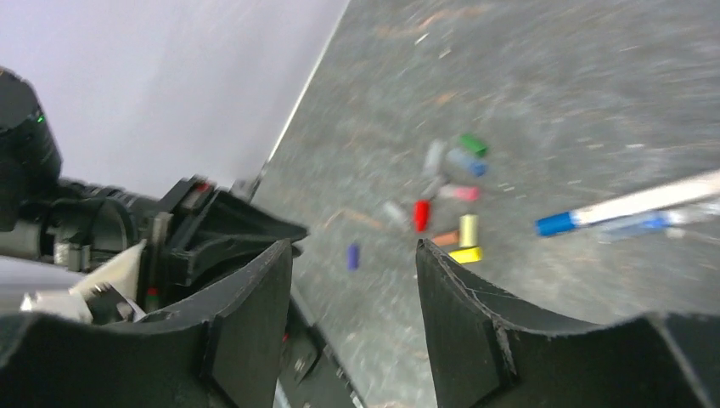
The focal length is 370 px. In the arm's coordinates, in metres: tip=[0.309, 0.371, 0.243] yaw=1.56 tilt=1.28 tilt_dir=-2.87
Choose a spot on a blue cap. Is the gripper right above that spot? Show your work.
Blue cap: at (556, 224)
Where the gripper would land: (542, 278)
Gap right in the picture ~ 0.021 m
Gap up in the picture ~ 0.040 m
Picture right, in the arm's axes = (cos(yaw), sin(yaw)) = (cos(1.56), sin(1.56)) = (0.011, 1.000)
Picture up, in the arm's axes = (-sin(yaw), cos(yaw)) = (-1.000, 0.011)
Move = gap right * picture right + gap up * picture up = 0.021 * (0.011, 1.000) + 0.040 * (-1.000, 0.011) = (-0.040, 0.021) m
Target = tip + move = (0.309, 0.371) + (-0.040, 0.021) = (0.269, 0.392) m
Distance to move = sqrt((-0.040)**2 + 0.021**2) = 0.045 m
Lined up (within 0.02 m)? 0.045 >= 0.02, so no
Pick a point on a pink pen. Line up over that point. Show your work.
Pink pen: at (466, 193)
Where the gripper would land: (542, 278)
Gap right in the picture ~ -0.058 m
Gap up in the picture ~ 0.086 m
Picture right, in the arm's axes = (cos(yaw), sin(yaw)) = (cos(1.56), sin(1.56)) = (0.011, 1.000)
Picture up, in the arm's axes = (-sin(yaw), cos(yaw)) = (-1.000, 0.011)
Move = gap right * picture right + gap up * picture up = -0.058 * (0.011, 1.000) + 0.086 * (-1.000, 0.011) = (-0.087, -0.057) m
Target = tip + move = (0.309, 0.371) + (-0.087, -0.057) = (0.222, 0.314) m
Distance to move = sqrt((-0.087)**2 + (-0.057)**2) = 0.104 m
Already lined up (within 0.02 m)? 0.104 >= 0.02, so no
